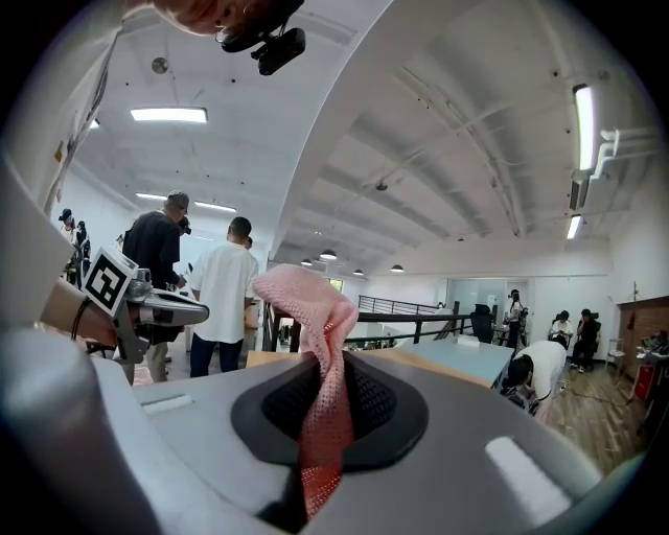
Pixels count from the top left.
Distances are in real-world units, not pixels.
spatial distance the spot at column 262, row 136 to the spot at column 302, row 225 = 337.1 cm
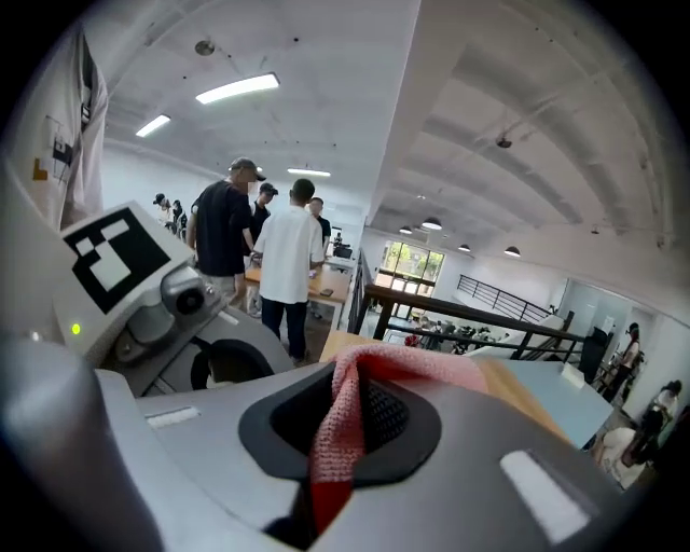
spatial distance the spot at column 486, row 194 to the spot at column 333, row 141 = 438.5 cm
